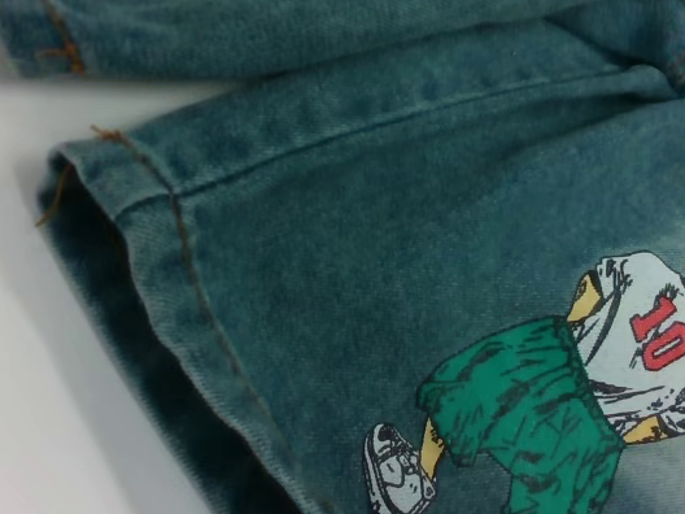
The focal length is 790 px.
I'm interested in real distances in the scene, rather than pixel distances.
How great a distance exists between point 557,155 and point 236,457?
0.498 ft

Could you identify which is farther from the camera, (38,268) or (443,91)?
(443,91)

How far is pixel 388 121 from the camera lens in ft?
0.768

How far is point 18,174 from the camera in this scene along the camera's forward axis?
181 millimetres

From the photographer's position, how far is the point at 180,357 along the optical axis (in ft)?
0.584

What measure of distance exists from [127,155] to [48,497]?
0.253 feet

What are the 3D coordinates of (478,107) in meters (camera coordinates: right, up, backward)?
(0.043, 0.048, -0.256)

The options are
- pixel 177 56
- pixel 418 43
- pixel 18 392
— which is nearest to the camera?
pixel 18 392

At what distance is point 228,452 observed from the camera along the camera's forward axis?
18.3 centimetres

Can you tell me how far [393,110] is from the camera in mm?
236

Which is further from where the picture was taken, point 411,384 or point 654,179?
point 654,179

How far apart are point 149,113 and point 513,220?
0.378 feet

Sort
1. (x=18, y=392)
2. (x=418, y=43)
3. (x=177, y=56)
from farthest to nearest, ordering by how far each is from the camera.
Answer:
(x=418, y=43) → (x=177, y=56) → (x=18, y=392)

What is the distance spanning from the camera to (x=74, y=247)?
180 mm

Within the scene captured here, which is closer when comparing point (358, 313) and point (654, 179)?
point (358, 313)

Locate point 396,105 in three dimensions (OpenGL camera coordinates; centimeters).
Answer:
(1.6, 4.5, -23.7)

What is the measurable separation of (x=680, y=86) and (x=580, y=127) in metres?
0.067

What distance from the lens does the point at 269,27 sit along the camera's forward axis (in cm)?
21.2

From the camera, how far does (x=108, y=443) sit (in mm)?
171

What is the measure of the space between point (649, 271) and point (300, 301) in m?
0.136

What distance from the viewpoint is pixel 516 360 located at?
0.234 meters

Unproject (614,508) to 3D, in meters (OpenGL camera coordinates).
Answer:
(0.079, -0.074, -0.234)
